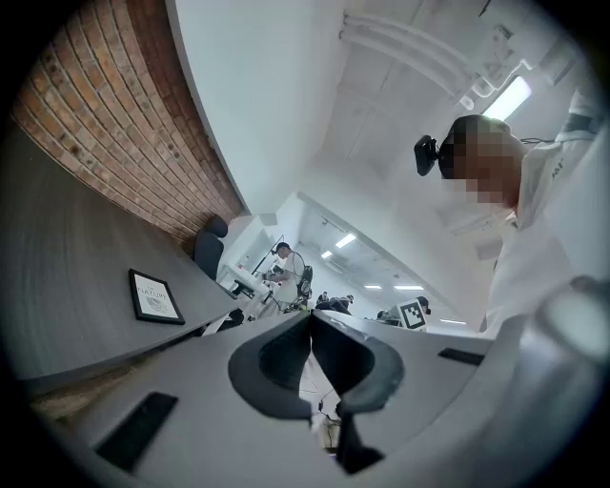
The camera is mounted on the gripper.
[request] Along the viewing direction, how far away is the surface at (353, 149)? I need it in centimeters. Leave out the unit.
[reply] 197.4
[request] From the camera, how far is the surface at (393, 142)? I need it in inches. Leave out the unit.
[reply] 60.8
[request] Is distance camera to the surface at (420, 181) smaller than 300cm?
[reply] Yes.
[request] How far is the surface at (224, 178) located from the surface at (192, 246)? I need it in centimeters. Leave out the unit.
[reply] 71.7
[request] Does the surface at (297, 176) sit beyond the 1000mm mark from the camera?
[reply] Yes.
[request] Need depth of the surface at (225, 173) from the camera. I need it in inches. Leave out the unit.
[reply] 41.5
